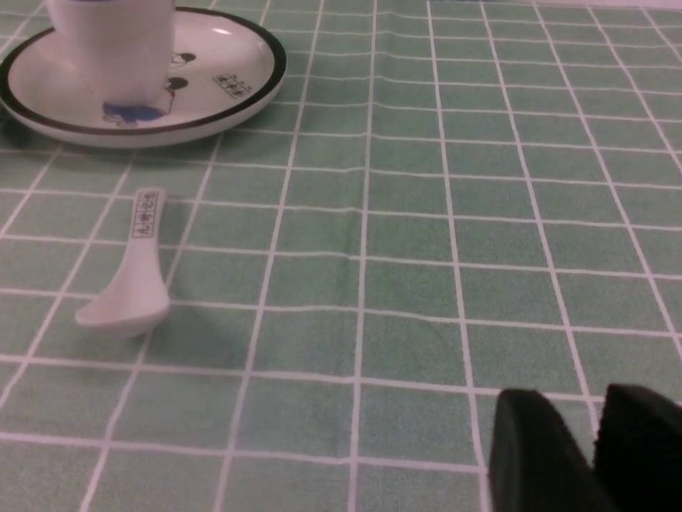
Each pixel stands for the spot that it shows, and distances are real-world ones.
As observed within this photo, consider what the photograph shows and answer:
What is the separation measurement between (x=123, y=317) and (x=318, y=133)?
201mm

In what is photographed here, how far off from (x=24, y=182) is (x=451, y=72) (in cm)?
30.3

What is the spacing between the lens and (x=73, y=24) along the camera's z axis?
38.1 cm

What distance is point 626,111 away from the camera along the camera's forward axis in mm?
444

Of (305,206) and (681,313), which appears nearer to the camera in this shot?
(681,313)

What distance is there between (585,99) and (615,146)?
0.200ft

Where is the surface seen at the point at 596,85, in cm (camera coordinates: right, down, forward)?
(18.5, -12.3, 47.1)

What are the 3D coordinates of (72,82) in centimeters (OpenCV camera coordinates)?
(-18.6, -12.0, 44.9)

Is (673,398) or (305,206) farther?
(305,206)

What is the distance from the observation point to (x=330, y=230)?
347 millimetres

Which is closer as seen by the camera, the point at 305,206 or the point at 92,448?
the point at 92,448

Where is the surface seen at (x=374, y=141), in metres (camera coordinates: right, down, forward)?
(0.021, -0.073, 0.413)

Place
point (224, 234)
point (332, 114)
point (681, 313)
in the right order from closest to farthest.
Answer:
point (681, 313) → point (224, 234) → point (332, 114)

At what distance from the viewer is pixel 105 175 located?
382mm

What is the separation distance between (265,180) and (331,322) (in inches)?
4.71

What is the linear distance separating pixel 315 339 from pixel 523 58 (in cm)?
32.5

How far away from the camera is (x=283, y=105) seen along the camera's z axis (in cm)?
44.8

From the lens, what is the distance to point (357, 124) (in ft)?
1.41

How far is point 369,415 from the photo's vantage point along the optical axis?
10.21 inches

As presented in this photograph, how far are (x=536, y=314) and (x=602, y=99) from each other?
0.23 m

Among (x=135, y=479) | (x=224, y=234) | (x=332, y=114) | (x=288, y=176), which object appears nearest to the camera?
(x=135, y=479)

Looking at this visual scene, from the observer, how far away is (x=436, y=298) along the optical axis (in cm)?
31.0

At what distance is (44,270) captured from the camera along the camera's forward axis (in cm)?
32.0
